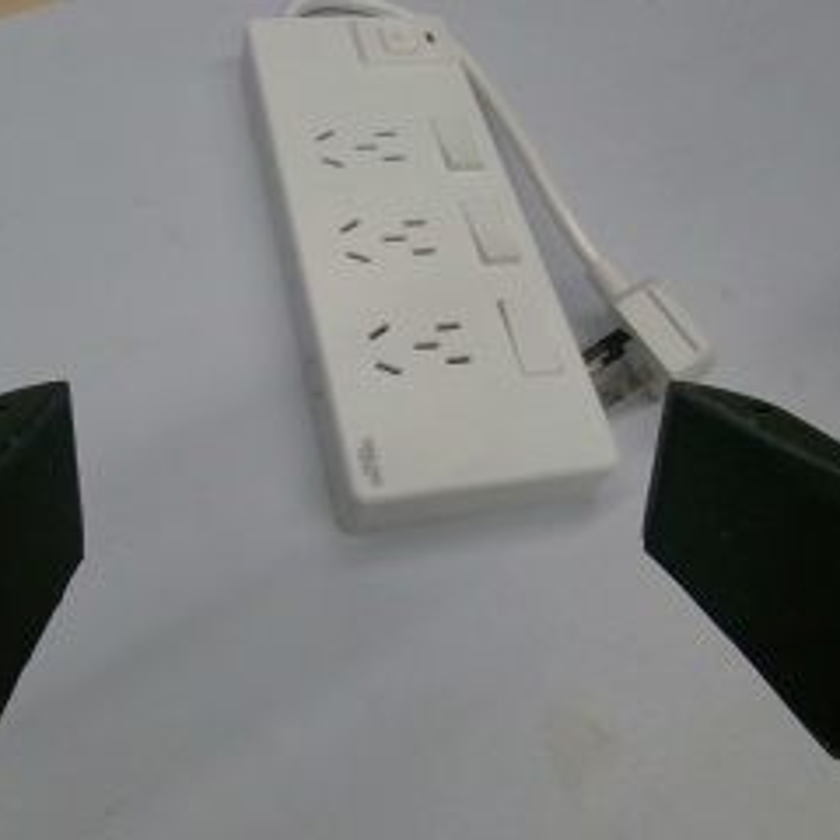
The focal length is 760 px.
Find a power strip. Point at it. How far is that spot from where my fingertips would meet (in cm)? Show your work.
Where the fingertips would meet: pixel (384, 463), depth ≈ 11.2 cm
Power strip: pixel (460, 421), depth ≈ 23.0 cm
Ahead = object depth - fingertip depth = 23.0 - 11.2 = 11.8 cm
Right of the fingertips ≈ 3.4 cm
Down from the fingertips ≈ -0.6 cm
Distance = √(ahead² + right² + down²) = √(11.8² + 3.4² + (-0.6)²) = 12.3 cm
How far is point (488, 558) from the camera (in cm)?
23.6
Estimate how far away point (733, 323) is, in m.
0.289
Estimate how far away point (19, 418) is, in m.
0.090
